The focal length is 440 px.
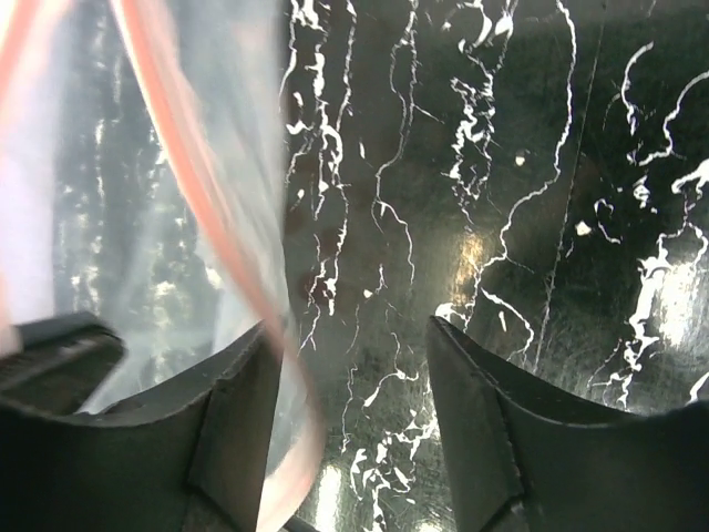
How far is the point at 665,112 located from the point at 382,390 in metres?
0.22

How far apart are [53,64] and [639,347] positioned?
65.1 centimetres

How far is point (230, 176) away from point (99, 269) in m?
0.25

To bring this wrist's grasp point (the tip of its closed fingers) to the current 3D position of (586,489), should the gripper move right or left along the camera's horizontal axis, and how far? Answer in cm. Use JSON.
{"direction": "right", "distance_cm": 3.0}

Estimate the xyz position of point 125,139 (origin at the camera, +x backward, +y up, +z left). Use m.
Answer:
(-0.442, 0.135, 0.239)

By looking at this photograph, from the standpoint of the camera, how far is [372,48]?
27.8 centimetres

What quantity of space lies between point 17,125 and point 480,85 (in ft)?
1.88

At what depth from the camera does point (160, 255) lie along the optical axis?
1.393 feet

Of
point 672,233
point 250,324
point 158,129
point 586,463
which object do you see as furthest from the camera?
point 158,129

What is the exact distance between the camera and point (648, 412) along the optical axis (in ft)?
0.69

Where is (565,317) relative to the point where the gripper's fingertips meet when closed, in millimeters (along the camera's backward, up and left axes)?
(-79, -5, -111)

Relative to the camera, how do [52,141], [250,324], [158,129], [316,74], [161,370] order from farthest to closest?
1. [52,141]
2. [161,370]
3. [158,129]
4. [250,324]
5. [316,74]

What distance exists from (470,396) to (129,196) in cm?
45.2

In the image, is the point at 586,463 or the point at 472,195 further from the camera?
the point at 472,195

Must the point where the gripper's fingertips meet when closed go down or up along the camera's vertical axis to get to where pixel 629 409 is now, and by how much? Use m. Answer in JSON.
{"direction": "down", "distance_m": 0.050}

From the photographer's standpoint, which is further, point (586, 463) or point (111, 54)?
point (111, 54)

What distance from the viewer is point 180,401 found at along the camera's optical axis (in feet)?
0.26

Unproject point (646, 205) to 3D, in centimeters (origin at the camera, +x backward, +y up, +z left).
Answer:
(-20.4, 3.1, -13.7)

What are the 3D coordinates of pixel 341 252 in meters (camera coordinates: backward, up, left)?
(-0.304, 0.013, 0.012)

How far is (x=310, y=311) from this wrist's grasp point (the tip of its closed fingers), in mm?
179

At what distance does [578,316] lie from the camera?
22.5 centimetres

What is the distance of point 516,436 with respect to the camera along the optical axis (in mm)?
67

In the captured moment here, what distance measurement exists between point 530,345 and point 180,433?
21.3 cm

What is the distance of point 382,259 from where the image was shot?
286mm

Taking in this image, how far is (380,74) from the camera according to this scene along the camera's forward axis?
0.28m

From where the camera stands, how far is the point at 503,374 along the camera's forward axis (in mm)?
94

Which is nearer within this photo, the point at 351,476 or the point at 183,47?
the point at 351,476
